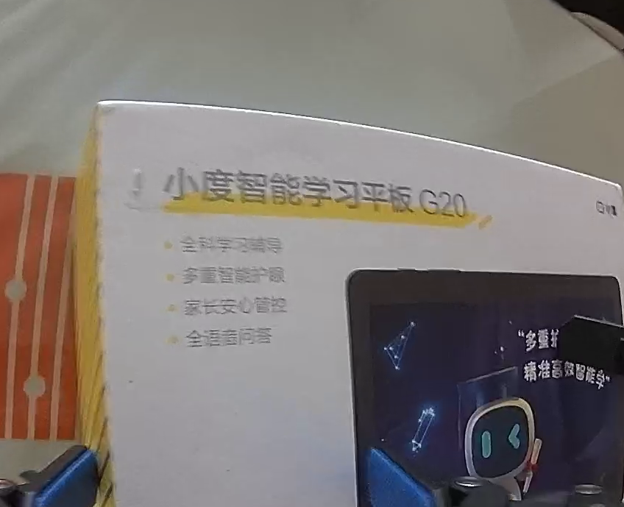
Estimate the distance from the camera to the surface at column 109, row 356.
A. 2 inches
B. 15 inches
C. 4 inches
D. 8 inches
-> C. 4 inches
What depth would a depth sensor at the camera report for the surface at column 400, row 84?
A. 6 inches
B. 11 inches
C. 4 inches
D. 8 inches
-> B. 11 inches
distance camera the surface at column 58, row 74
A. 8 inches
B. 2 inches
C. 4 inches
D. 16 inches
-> A. 8 inches
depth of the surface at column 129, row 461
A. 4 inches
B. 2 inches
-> A. 4 inches
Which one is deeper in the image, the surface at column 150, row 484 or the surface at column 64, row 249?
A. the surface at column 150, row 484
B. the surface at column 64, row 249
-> B. the surface at column 64, row 249
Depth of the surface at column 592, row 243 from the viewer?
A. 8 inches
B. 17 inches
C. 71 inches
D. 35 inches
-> A. 8 inches
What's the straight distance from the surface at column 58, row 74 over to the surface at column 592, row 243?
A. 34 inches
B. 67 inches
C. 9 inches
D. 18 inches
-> C. 9 inches
